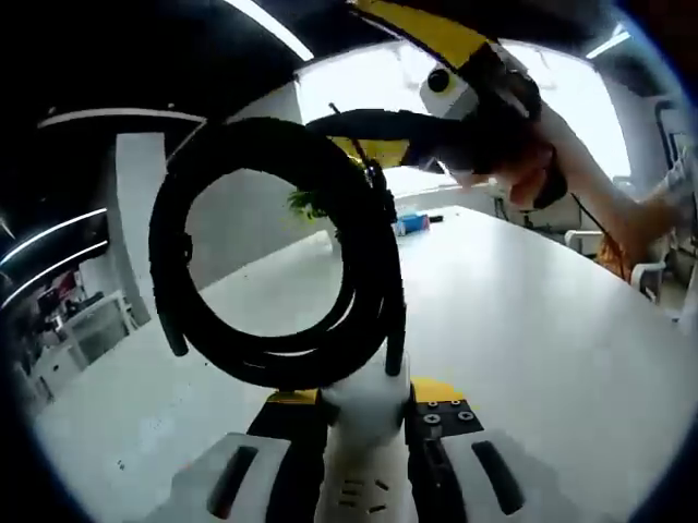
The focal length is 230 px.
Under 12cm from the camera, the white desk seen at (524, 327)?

No.

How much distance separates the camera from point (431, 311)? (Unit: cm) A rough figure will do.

28

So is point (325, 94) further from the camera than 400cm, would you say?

No.

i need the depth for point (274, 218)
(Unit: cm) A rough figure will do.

218

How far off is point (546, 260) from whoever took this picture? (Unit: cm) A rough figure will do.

32

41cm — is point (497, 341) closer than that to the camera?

Yes.

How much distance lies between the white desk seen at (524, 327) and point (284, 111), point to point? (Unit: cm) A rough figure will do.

259

